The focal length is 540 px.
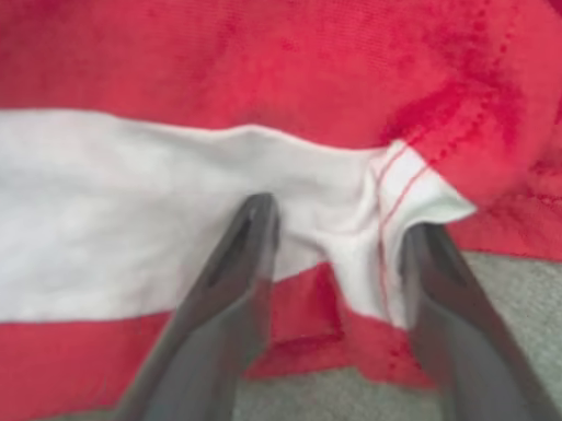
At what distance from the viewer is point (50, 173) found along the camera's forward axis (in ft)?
0.32

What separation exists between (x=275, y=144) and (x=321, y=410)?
0.05 meters

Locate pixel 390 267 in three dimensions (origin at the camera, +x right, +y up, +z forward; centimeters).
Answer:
(2.0, -1.0, 10.0)

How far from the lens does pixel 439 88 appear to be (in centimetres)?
9.6

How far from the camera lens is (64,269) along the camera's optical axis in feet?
0.34

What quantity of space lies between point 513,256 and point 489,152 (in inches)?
0.96

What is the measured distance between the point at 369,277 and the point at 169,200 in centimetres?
4.0

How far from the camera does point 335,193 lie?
4.12 inches

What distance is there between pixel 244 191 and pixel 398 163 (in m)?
0.03

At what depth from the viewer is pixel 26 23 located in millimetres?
85

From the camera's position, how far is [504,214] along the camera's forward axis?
10.5 cm

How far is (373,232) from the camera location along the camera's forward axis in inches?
4.03

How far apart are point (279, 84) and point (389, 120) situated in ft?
0.07

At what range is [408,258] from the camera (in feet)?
0.30

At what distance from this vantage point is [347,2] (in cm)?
8.9

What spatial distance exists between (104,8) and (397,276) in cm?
6.7

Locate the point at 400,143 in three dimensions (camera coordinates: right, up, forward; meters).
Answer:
(0.023, 0.013, 0.100)

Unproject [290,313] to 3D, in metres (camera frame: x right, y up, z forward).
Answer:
(0.002, -0.020, 0.107)
